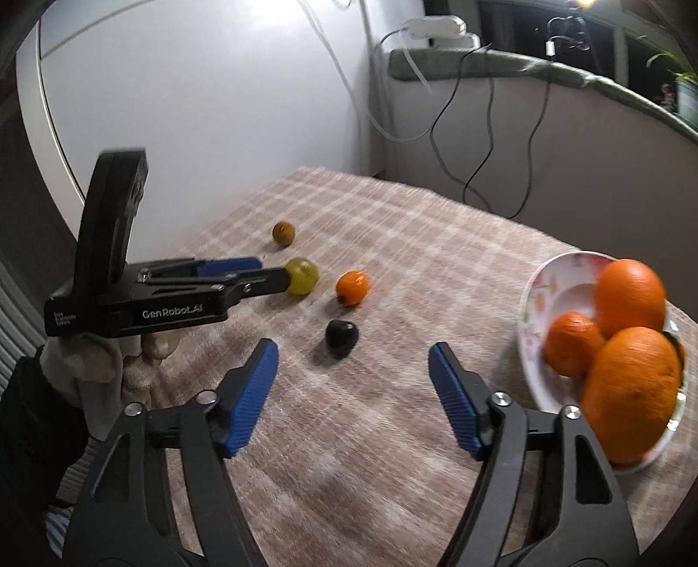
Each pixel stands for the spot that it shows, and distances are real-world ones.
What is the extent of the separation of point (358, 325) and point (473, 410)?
0.446 feet

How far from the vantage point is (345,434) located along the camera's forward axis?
0.142m

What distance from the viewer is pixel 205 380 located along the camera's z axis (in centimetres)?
17.8

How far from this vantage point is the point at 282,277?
19.0 cm

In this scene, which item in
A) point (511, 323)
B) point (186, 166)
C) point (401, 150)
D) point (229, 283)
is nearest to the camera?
point (229, 283)

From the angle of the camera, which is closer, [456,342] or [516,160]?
[456,342]

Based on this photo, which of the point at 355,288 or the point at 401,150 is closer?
the point at 355,288

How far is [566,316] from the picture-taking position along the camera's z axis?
0.121 m

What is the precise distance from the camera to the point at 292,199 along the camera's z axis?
36.2cm

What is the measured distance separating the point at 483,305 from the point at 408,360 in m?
0.075

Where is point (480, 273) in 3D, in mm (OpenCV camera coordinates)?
(113, -2, 215)

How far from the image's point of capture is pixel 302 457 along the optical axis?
0.435ft

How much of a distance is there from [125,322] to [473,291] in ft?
0.780

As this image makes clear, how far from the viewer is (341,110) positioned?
496 millimetres

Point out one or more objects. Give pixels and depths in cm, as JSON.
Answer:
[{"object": "brown round fruit", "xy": [284, 232], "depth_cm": 27.6}, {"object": "small mandarin", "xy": [352, 287], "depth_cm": 20.5}, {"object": "small dark fruit", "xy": [341, 336], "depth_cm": 17.6}, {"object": "white plate", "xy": [549, 287], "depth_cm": 15.8}]

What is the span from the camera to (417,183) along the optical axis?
0.625 meters

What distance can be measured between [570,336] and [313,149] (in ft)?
1.684

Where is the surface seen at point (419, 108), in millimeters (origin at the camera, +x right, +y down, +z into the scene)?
(150, -363, 491)
